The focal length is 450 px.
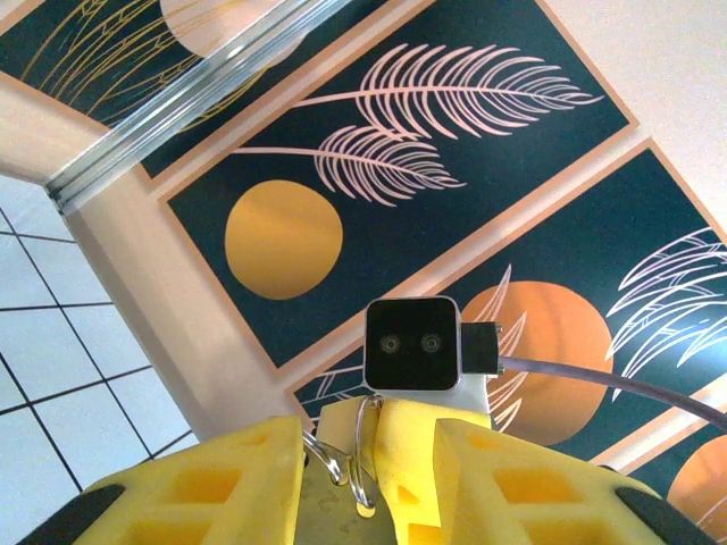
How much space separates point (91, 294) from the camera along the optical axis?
57.0 cm

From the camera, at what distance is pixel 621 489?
63 millimetres

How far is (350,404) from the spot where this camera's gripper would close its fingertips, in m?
0.023

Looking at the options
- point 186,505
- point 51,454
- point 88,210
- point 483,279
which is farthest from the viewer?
point 88,210

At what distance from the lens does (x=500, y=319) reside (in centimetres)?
63.2

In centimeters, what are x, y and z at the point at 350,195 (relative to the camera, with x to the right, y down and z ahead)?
(-1.6, -11.6, 65.8)

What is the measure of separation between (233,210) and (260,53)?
235 mm

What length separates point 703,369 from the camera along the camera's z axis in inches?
23.69

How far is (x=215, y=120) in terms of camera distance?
0.681 meters

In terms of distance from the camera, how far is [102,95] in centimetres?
59.1

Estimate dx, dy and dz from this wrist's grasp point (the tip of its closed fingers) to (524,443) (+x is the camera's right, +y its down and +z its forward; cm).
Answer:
(2.7, -0.5, -1.6)

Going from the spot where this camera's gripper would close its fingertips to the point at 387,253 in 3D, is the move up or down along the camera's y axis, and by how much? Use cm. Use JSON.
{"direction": "up", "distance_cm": 6.5}

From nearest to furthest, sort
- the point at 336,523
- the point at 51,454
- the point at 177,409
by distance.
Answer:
1. the point at 336,523
2. the point at 51,454
3. the point at 177,409

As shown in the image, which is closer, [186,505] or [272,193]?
[186,505]

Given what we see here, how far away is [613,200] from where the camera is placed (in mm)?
616

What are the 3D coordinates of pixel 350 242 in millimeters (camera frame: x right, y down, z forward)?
(-16, -48, 657)

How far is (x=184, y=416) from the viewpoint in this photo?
25.25 inches

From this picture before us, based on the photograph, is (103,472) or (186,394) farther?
(186,394)

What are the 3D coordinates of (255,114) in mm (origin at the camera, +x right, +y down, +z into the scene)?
(-160, -243, 674)

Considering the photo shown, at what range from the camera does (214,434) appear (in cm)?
66.5

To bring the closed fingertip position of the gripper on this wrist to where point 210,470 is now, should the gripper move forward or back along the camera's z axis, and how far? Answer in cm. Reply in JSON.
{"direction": "back", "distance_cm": 2.2}

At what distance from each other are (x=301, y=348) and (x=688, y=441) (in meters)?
0.548

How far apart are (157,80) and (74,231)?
25.7 centimetres

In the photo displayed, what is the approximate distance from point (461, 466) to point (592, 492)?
1.9 cm

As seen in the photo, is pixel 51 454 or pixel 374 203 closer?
pixel 51 454

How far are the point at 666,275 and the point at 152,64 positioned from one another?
0.751 meters

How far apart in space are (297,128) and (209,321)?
31.8cm
